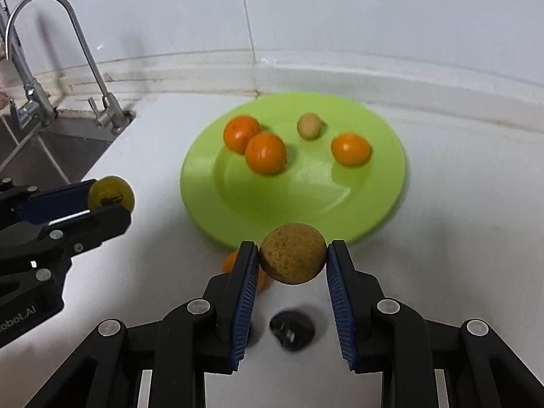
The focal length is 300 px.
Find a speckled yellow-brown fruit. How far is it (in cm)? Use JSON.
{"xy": [293, 253], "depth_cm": 11.0}
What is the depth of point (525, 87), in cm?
28.3
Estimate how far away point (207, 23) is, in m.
0.363
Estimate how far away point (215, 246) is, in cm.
24.6
